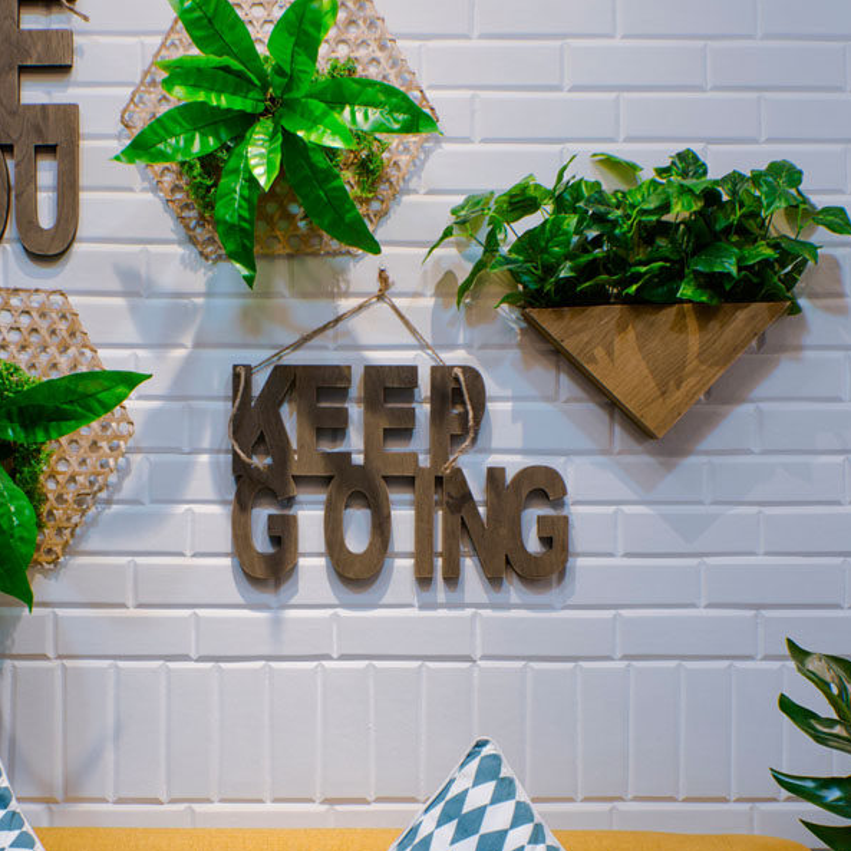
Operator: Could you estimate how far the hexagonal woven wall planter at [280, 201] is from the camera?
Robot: roughly 181.8 centimeters
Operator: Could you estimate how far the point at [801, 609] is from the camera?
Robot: roughly 184.8 centimeters
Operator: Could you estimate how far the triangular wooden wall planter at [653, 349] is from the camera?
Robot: roughly 177.1 centimeters
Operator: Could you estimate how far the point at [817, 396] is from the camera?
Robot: roughly 185.4 centimeters
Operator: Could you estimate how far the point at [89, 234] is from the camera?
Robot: roughly 184.1 centimeters
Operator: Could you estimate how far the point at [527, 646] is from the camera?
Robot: roughly 183.5 centimeters
